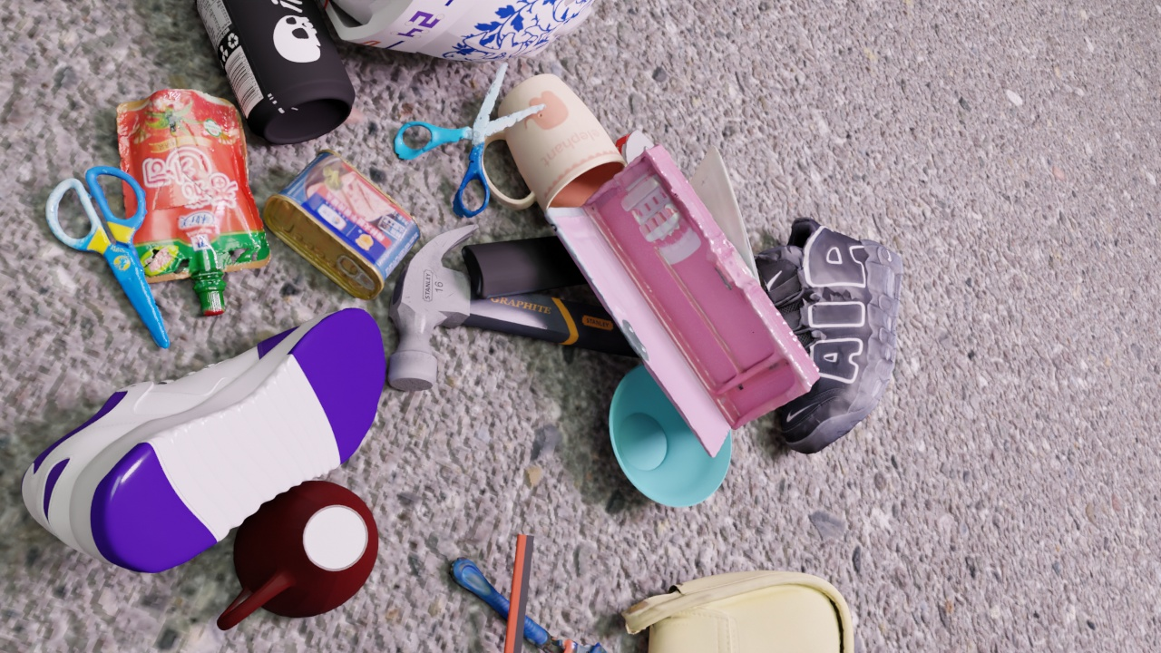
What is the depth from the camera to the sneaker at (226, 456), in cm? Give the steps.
Edges: (45, 529), (375, 321)
True size across the view ≈ 24.2 cm
Size in pixels = √((375 − 45)² + (529 − 321)²) = 390 px
Focal length ≈ 830 px
Distance from the camera = focal length × true size / size in pixels = 830 × 24.2 / 390 = 51.5 cm
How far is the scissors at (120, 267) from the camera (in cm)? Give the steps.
Edges: (46, 208), (169, 339)
True size across the view ≈ 11.7 cm
Size in pixels = √((169 − 46)² + (339 − 208)²) = 180 px
Distance from the camera = focal length × true size / size in pixels = 830 × 11.7 / 180 = 54.0 cm
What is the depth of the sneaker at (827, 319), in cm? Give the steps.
Edges: (799, 217), (829, 445)
True size across the view ≈ 22.1 cm
Size in pixels = √((829 − 799)² + (445 − 217)²) = 230 px
Distance from the camera = focal length × true size / size in pixels = 830 × 22.1 / 230 = 79.8 cm
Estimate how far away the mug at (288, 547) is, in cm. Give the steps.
Edges: (232, 553), (378, 553)
True size across the view ≈ 8.9 cm
Size in pixels = 378 − 232 = 146 px
Distance from the camera = focal length × true size / size in pixels = 830 × 8.9 / 146 = 50.6 cm
